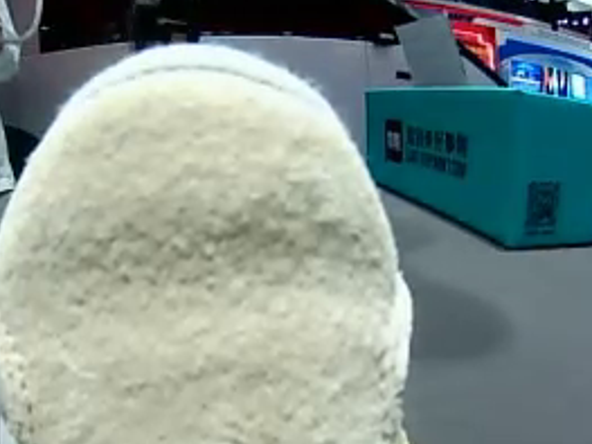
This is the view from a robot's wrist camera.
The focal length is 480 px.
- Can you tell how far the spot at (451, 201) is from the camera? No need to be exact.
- Roughly 50 centimeters.
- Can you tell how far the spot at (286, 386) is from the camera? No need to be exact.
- Roughly 6 centimeters.
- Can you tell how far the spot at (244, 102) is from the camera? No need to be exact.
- Roughly 6 centimeters.
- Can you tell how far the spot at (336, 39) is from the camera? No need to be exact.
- Roughly 257 centimeters.
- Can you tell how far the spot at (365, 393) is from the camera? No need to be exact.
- Roughly 6 centimeters.
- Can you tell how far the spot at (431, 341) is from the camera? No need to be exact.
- Roughly 24 centimeters.
